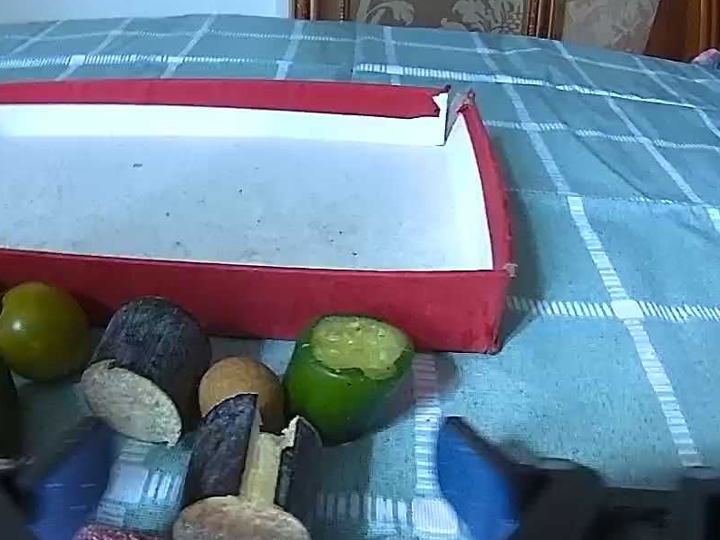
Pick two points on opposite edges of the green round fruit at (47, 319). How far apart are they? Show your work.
True size ≈ 3.1 cm
Edges: (29, 379), (57, 287)
Apparent size = √((57 - 29)² + (379 - 287)²) = 96 px
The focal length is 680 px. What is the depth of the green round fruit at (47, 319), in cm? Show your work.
Depth = focal length × true size / apparent size = 680 × 3.1 / 96 = 22.0 cm
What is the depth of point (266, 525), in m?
0.15
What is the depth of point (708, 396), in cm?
21.2
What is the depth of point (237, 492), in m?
0.14
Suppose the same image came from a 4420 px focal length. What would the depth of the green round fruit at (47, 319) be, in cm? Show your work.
Depth = focal length × true size / apparent size = 4420 × 3.1 / 96 = 142.7 cm
